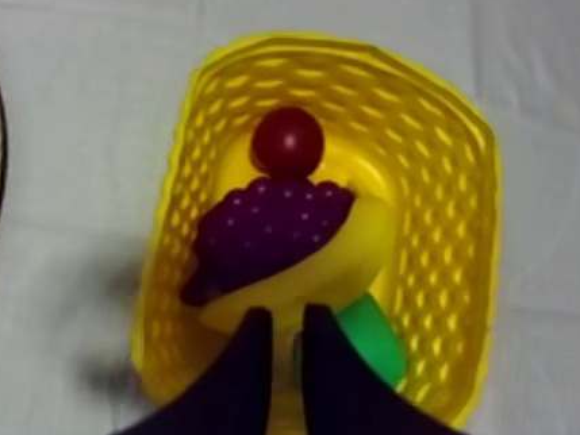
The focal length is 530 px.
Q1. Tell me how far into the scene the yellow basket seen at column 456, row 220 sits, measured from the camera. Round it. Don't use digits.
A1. twelve inches

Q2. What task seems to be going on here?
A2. Picking or placing toy fruit

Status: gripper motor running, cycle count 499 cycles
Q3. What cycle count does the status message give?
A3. The cycle count is 499 cycles.

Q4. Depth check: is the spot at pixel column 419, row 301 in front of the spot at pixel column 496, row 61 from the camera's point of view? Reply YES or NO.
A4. YES

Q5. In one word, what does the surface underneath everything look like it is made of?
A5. Cloth

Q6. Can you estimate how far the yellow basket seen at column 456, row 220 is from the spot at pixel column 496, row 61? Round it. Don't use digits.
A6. seven inches

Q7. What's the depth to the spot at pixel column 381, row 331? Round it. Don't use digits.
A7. twelve inches

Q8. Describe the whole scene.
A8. A yellow basket with a textured pattern of holes sits on a white cloth-like surface, seen from above. Inside it are a round red object, a bunch of purple toy grapes, a yellow banana and a green object. Two dark gripper fingers reach in from the bottom of the view.

